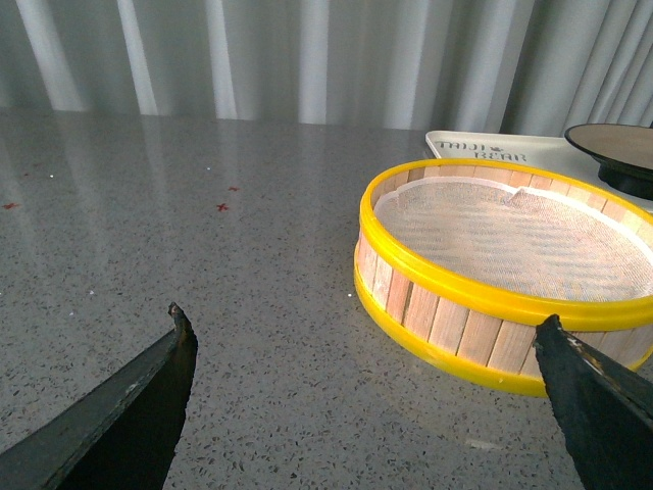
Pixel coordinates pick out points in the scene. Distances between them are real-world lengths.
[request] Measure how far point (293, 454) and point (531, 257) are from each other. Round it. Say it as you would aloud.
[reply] Twenty-three centimetres.
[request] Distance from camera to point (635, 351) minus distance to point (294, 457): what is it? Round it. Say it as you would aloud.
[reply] Three centimetres.
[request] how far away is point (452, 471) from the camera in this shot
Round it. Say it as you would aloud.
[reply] Twenty centimetres.
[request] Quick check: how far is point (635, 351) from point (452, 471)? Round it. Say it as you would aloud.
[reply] Thirteen centimetres.
